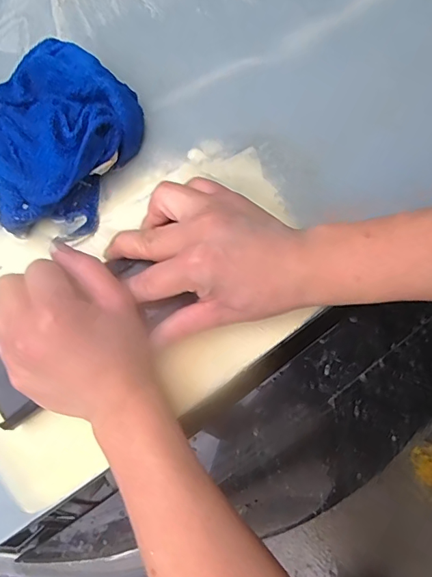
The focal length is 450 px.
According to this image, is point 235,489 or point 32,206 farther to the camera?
point 235,489

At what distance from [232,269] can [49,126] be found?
0.184 m

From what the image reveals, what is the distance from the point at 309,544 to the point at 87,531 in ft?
2.790

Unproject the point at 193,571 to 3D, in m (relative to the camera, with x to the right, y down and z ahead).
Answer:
(-0.012, 0.157, 0.236)

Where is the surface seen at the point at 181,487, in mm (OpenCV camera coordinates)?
(-21, 122, 264)

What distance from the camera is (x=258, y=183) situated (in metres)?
0.386

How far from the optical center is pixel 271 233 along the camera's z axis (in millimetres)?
317

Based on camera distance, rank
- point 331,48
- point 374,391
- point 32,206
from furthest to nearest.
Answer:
point 374,391
point 331,48
point 32,206

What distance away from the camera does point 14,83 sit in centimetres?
38.7

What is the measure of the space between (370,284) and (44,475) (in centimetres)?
29.0

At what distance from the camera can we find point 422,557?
109.1cm

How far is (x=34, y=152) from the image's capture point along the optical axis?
354 mm

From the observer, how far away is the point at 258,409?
1.467ft

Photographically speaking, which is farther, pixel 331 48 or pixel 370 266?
pixel 331 48

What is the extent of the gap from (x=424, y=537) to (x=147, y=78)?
4.001 feet

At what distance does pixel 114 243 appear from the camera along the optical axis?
345 millimetres

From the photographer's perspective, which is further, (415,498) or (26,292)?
(415,498)

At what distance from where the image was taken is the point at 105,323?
293mm

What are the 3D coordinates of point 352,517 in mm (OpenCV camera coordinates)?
(356, 600, 1136)

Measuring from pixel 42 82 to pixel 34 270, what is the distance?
189 mm

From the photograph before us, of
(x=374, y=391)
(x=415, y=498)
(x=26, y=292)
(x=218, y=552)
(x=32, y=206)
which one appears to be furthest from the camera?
(x=415, y=498)

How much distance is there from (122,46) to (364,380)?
15.66 inches

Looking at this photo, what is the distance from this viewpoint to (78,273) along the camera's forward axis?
305 millimetres
